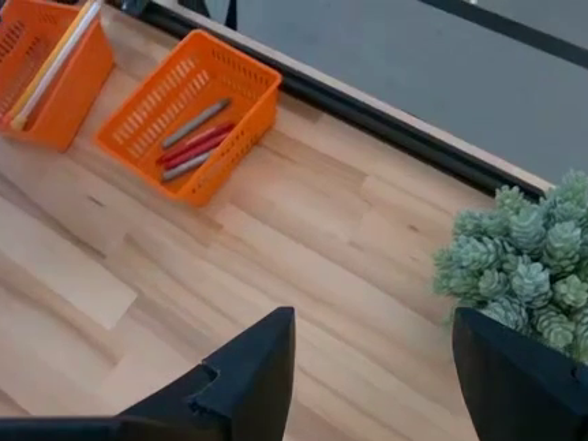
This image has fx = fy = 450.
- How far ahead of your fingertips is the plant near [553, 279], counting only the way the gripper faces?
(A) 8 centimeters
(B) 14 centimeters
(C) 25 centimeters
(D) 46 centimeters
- (B)
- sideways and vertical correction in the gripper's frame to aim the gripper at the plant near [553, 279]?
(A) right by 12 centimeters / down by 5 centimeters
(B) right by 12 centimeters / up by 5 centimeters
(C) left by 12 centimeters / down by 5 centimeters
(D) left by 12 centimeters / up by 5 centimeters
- (A)
